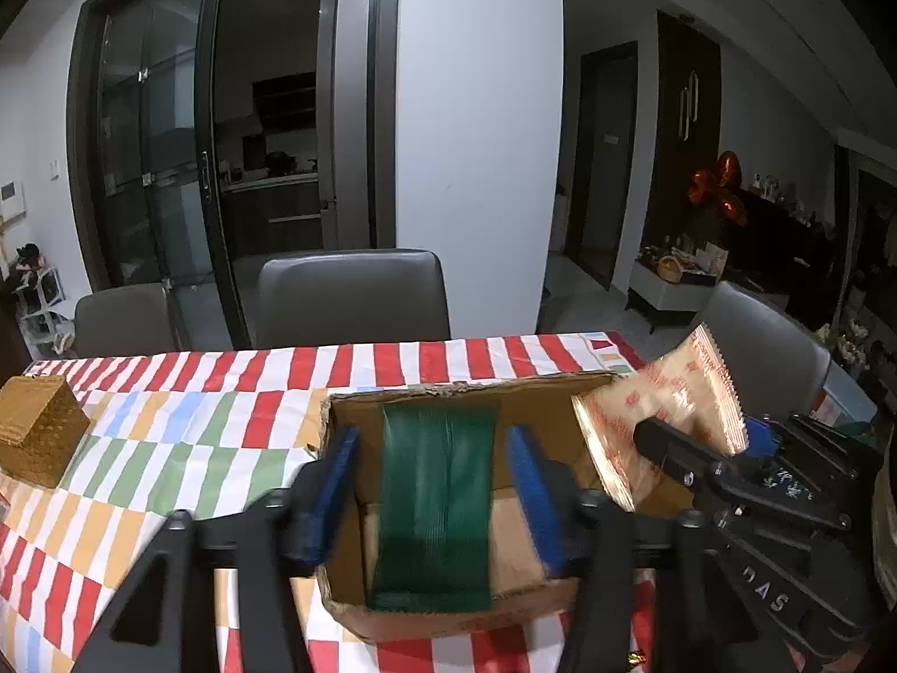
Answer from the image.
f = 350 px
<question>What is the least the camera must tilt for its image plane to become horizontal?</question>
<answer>58 deg</answer>
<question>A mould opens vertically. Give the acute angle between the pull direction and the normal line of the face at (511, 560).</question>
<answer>1 deg</answer>
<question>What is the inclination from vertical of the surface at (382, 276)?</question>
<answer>31 deg</answer>
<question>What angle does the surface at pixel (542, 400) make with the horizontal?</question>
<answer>90 deg</answer>
